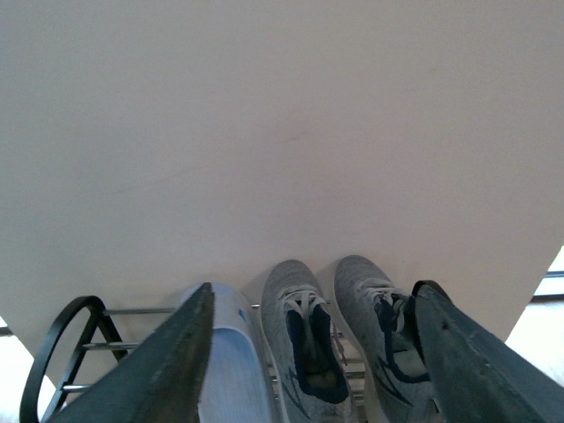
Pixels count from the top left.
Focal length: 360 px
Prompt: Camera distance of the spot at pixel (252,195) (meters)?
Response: roughly 0.486m

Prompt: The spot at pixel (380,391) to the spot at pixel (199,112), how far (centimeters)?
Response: roughly 36.4cm

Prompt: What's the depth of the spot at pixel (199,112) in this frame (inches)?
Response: roughly 16.5in

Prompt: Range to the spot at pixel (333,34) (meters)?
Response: roughly 0.381m

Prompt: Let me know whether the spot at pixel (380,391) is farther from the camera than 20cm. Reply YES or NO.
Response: YES

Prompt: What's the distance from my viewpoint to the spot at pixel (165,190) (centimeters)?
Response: roughly 47.6cm

